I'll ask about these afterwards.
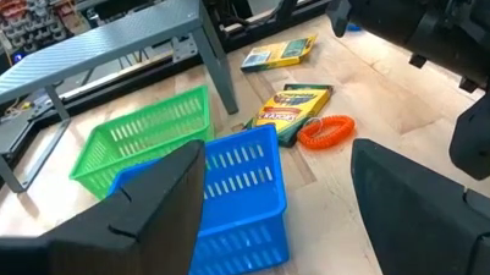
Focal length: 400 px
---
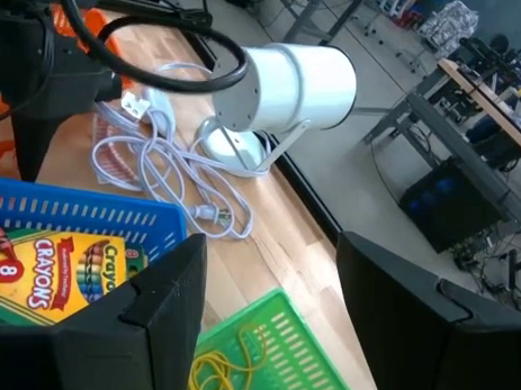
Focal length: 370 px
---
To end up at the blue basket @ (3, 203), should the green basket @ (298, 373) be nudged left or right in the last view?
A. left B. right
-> A.
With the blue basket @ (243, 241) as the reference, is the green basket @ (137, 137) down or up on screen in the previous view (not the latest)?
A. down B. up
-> B.
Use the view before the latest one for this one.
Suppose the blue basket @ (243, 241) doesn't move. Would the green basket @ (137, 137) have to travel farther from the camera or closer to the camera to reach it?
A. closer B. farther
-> A.
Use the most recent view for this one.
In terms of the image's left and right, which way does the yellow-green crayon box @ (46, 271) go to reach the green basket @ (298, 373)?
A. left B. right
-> B.
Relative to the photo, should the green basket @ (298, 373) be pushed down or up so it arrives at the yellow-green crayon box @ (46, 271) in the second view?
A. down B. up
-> B.
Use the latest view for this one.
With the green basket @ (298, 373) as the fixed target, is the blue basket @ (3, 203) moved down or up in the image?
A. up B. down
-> B.
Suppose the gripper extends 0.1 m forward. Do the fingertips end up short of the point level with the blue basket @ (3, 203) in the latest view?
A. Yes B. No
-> A.
